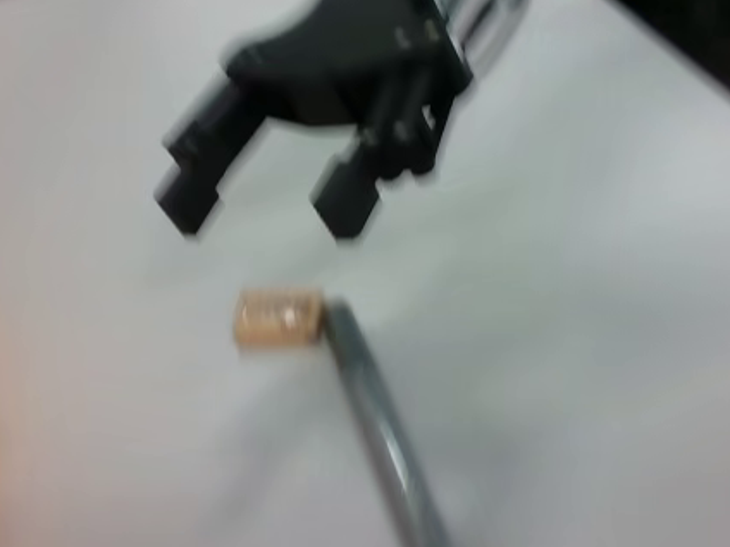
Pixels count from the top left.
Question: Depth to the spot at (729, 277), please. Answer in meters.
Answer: 0.398

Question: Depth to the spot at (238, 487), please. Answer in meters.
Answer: 0.356

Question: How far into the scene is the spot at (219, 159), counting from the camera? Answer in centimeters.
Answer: 29.2

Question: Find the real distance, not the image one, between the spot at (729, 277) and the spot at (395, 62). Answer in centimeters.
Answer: 18.5

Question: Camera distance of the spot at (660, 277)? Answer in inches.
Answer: 15.9

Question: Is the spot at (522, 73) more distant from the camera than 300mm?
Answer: yes

